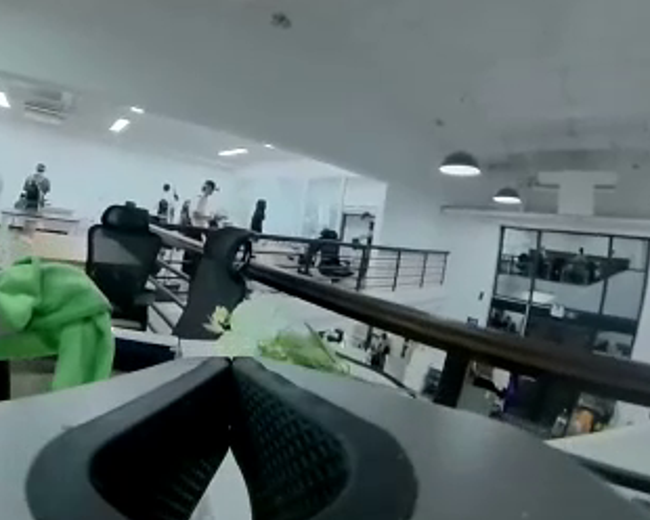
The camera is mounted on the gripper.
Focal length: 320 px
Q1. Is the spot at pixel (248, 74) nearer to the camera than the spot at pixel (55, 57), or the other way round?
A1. the spot at pixel (55, 57)

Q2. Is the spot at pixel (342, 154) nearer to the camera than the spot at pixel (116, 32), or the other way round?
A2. the spot at pixel (116, 32)

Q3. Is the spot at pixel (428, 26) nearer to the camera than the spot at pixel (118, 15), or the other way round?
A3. the spot at pixel (118, 15)

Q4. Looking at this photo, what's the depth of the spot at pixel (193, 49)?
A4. Roughly 2.60 m.

